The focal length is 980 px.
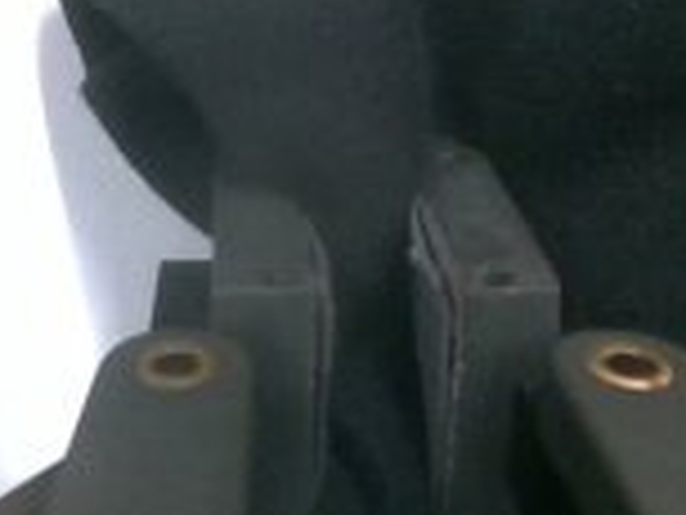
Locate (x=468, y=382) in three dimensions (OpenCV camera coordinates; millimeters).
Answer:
(10, 10, 85)

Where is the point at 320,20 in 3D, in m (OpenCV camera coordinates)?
(-0.003, -0.028, 0.113)

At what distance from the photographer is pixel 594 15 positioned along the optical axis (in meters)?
0.133

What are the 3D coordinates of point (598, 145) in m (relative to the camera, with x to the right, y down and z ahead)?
(0.036, -0.016, 0.142)

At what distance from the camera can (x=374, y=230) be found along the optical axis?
0.341 feet

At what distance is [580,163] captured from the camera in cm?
14.2

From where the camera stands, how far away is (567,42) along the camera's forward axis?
0.133 metres

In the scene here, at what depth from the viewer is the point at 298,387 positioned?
8.5cm

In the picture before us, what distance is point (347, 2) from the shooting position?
0.116 m

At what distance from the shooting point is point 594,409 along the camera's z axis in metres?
0.073

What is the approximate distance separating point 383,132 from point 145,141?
3.3 cm

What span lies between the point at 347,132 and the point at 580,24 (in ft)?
0.145

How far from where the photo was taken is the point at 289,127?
0.105 metres

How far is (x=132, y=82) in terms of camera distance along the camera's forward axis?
12.5 centimetres

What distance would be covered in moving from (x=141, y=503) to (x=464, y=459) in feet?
0.115
